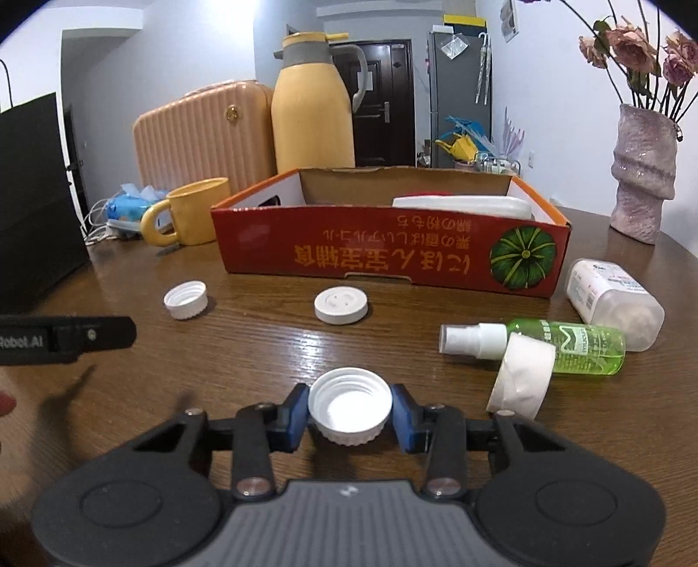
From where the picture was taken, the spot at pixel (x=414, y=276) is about 279 mm away.
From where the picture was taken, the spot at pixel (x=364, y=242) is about 269 mm away.
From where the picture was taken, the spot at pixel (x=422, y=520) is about 47 mm away.
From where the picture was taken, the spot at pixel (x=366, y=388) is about 146 mm away.
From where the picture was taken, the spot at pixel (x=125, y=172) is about 2809 mm away.
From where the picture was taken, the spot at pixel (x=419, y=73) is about 3504 mm away.
